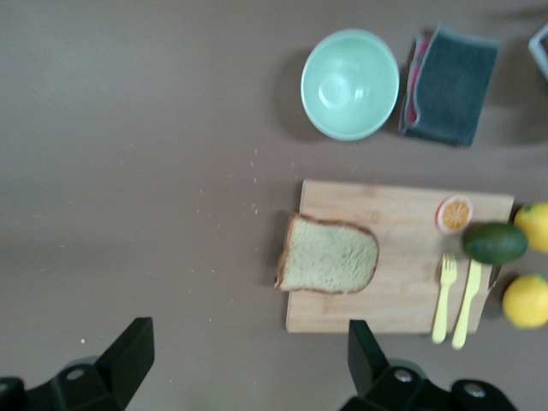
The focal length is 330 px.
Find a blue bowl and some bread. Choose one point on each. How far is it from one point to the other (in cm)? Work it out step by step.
Blue bowl: at (351, 74), depth ≈ 41.4 cm
Bread: at (330, 256), depth ≈ 46.7 cm
Gap across the image ≈ 23.6 cm
Depth gap = 46.7 − 41.4 = 5.3 cm
Total distance = √(gap across the image² + depth gap²) = √(23.6² + 5.3²) = 24.2 cm
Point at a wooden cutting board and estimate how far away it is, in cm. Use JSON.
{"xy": [398, 301], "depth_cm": 52.1}
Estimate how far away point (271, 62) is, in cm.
42.0
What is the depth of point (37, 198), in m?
0.43
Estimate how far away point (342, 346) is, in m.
0.55
